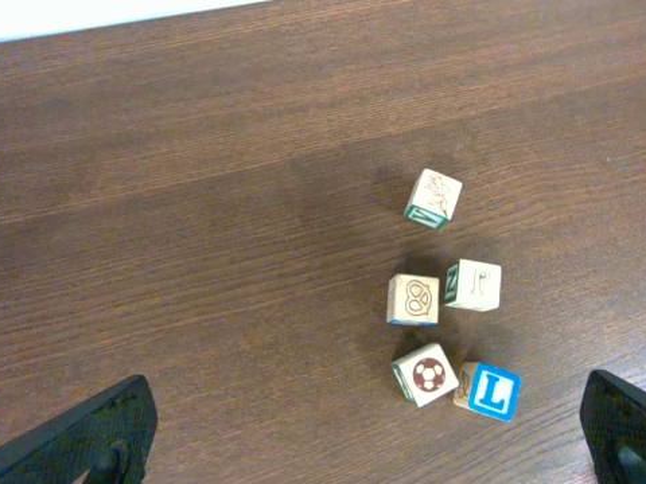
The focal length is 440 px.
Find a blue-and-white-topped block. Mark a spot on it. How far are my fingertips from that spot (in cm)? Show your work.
Where the fingertips would meet: at (367, 397), depth ≈ 9.5 cm
Blue-and-white-topped block: at (487, 390), depth ≈ 28.1 cm
Forward = object depth − fingertip depth = 28.1 − 9.5 = 18.6 cm
Right of the fingertips ≈ 7.6 cm
Down from the fingertips ≈ 6.1 cm
Total distance = √(forward² + right² + down²) = √(18.6² + 7.6² + 6.1²) = 21.0 cm
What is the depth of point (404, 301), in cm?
29.0
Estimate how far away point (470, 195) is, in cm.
35.2
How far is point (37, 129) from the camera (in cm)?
31.8
